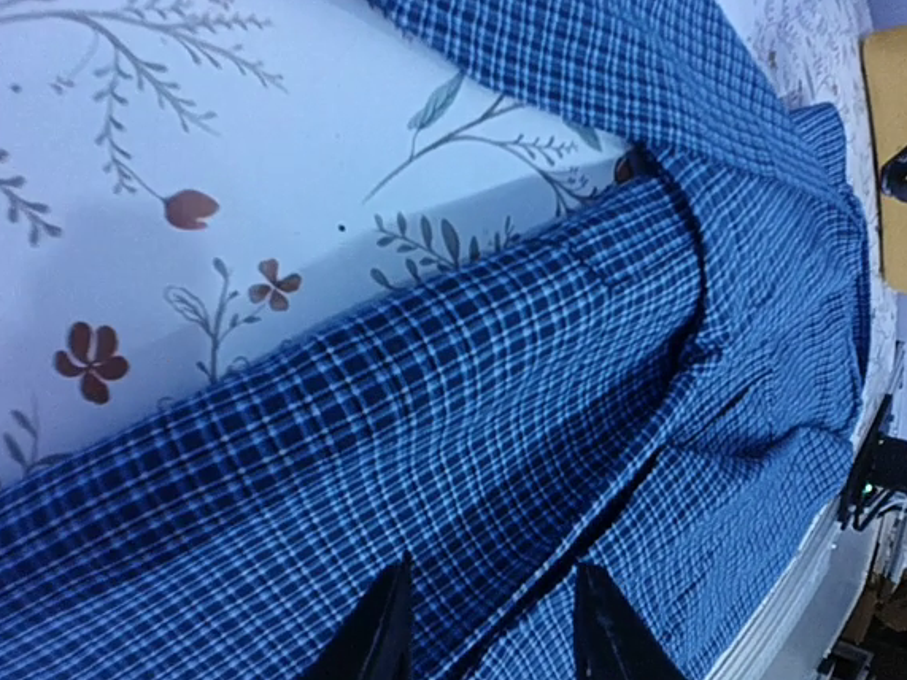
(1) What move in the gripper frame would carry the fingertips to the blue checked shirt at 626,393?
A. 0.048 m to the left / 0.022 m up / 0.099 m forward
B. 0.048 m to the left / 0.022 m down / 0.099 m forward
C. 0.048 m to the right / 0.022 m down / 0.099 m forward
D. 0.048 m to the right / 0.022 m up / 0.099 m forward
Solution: C.
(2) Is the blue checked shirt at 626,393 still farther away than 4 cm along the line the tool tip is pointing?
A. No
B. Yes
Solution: B.
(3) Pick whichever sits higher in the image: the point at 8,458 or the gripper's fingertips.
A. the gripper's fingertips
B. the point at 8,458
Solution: B.
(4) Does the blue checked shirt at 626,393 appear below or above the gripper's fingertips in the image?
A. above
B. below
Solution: A.
